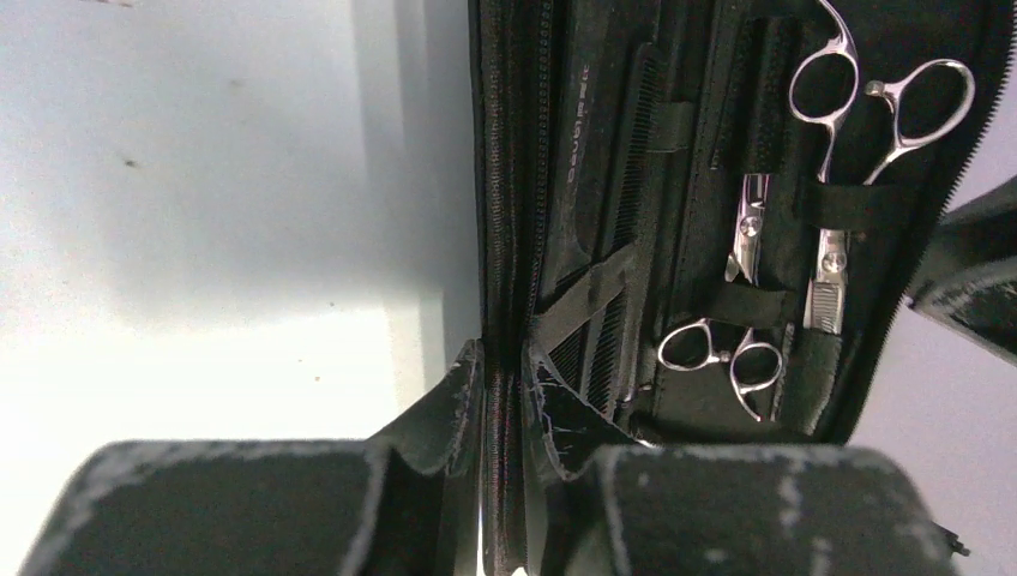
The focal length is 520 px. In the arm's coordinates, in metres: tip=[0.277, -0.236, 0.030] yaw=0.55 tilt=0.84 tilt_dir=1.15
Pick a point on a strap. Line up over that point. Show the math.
Strap: at (856, 207)
Where the gripper would land: (455, 324)
Gap right in the picture ≈ 0.132 m
Gap up in the picture ≈ 0.027 m
Picture right, in the arm's axes = (cos(yaw), sin(yaw)) = (cos(0.55), sin(0.55)) = (0.853, 0.523)
Picture up, in the arm's axes = (-sin(yaw), cos(yaw)) = (-0.523, 0.853)
Move = gap right · picture right + gap up · picture up = 0.132 · (0.853, 0.523) + 0.027 · (-0.523, 0.853) = (0.098, 0.092) m
Goal = tip + move = (0.277, -0.236) + (0.098, 0.092) = (0.375, -0.144) m
Length of the move = √(0.098² + 0.092²) = 0.134 m
Lined up to begin with (within 0.02 m)? 0.134 ≥ 0.02, so no
